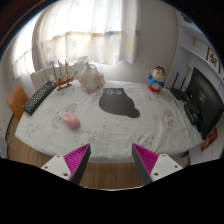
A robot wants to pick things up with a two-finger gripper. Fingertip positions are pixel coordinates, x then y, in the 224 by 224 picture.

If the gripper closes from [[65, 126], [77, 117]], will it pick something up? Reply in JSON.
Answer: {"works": true}

